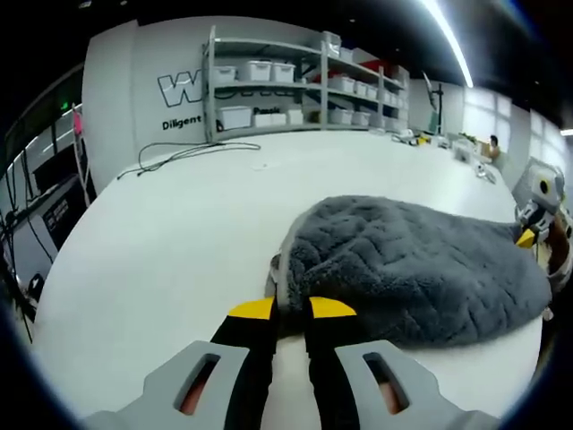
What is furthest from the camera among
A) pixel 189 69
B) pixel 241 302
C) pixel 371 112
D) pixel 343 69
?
pixel 371 112

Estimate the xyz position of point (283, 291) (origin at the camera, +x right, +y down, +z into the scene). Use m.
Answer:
(-0.004, 0.047, 0.110)

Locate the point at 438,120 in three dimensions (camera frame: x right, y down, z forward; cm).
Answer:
(164.2, -104.0, 142.6)

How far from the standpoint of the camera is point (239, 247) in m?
0.185

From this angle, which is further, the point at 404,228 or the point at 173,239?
the point at 173,239

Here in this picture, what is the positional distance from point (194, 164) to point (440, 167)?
0.830 m

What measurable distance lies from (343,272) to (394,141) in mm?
1180

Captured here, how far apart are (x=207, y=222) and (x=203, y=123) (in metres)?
2.502

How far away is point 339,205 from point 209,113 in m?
2.089

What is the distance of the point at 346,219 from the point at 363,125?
3.491 metres

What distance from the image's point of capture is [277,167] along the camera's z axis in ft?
1.392

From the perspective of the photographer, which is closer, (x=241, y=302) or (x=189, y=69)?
(x=241, y=302)

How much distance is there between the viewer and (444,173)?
451 millimetres

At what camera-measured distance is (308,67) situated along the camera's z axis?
2.401m

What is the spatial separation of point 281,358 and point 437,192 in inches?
16.19

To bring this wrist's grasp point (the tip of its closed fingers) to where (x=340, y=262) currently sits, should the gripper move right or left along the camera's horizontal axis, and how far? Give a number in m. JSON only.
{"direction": "right", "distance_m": 0.036}

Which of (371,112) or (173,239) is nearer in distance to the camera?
(173,239)

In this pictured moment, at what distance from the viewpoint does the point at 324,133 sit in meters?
1.048

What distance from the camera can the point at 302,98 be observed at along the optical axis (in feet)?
8.709

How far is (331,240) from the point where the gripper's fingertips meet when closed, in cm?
4.7

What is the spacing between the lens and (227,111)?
1.921m

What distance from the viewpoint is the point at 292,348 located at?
0.317 feet

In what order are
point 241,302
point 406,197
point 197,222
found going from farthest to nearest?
1. point 406,197
2. point 197,222
3. point 241,302

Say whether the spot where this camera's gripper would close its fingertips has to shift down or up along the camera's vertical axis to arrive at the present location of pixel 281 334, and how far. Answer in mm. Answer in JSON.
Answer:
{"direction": "down", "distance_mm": 27}

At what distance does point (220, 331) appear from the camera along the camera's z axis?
7.1 centimetres

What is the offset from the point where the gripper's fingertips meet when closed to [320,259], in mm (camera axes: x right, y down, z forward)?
(24, -19, 4)

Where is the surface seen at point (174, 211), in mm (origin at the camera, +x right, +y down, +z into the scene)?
(-176, -4, 252)
